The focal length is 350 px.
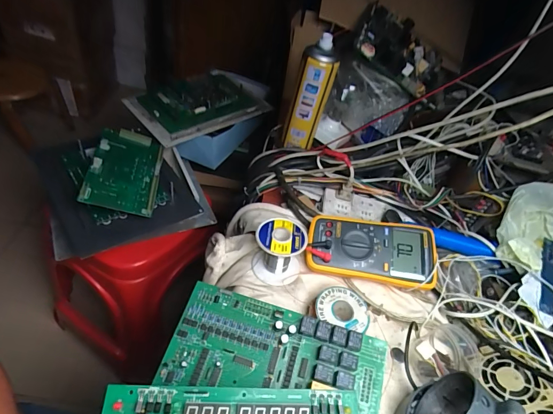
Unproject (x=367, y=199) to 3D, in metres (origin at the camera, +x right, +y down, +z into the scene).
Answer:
(0.160, -0.013, 0.604)

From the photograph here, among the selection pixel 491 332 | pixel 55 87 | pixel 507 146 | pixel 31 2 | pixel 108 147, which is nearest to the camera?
pixel 491 332

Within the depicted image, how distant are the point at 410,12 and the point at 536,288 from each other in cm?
65.6

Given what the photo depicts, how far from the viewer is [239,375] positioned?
36.3 cm

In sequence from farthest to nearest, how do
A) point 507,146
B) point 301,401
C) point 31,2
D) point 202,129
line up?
point 31,2
point 202,129
point 507,146
point 301,401

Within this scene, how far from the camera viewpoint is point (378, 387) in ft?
1.201

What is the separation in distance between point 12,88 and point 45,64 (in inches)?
7.44

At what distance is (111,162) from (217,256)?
0.336m

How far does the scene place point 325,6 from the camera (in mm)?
857

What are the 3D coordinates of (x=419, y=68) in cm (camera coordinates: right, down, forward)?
(30.3, -29.5, 72.8)

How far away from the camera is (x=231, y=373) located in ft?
1.191

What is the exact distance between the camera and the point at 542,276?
0.462m

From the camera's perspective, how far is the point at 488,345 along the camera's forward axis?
1.378ft

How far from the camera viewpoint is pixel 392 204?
0.593 metres

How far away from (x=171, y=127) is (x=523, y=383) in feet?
2.487

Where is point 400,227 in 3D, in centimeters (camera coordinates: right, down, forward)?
(17.9, 2.9, 49.4)

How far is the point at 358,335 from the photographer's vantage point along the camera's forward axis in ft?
1.236

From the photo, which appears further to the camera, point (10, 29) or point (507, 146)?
point (10, 29)

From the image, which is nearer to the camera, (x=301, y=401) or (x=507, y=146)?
(x=301, y=401)

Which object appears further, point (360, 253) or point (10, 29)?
point (10, 29)

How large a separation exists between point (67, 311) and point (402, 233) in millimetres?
854

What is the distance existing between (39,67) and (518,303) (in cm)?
161.2

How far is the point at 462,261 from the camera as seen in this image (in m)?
0.521
